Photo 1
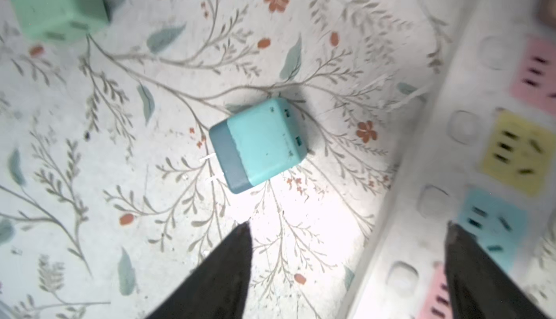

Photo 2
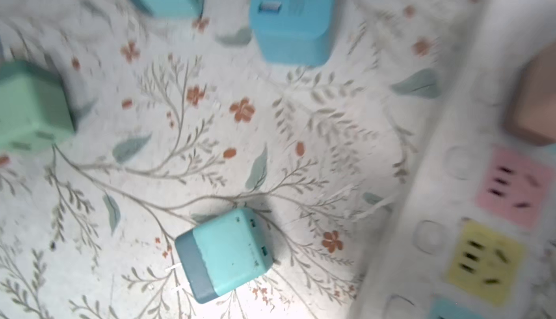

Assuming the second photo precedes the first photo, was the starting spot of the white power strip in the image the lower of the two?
Yes

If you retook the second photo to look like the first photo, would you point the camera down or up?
Down

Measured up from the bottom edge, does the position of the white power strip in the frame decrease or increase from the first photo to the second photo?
Decrease

